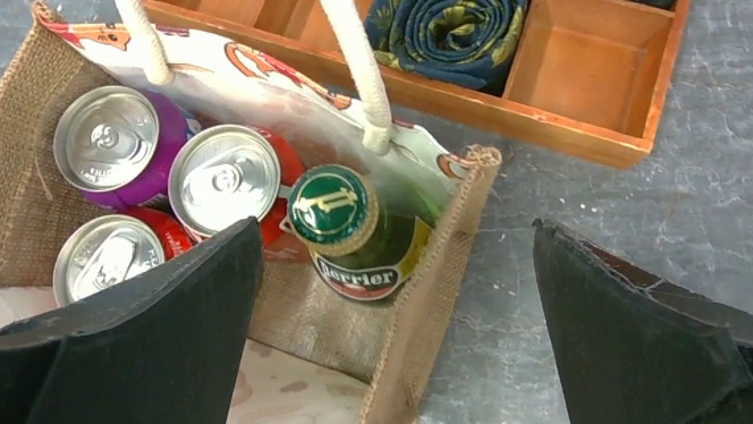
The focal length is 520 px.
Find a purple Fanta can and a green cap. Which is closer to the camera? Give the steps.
Purple Fanta can: pixel (120, 136), depth ~ 24.6 cm
Green cap: pixel (332, 206), depth ~ 15.5 cm
Compare the depths: 15.5 < 24.6
Closer to the camera: green cap
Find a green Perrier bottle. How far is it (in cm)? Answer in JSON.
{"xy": [358, 217], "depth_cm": 15.5}
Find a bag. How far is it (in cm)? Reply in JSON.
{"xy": [320, 420], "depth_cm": 23.4}
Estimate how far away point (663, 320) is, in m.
0.080
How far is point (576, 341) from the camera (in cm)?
11.6
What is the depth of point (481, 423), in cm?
31.0
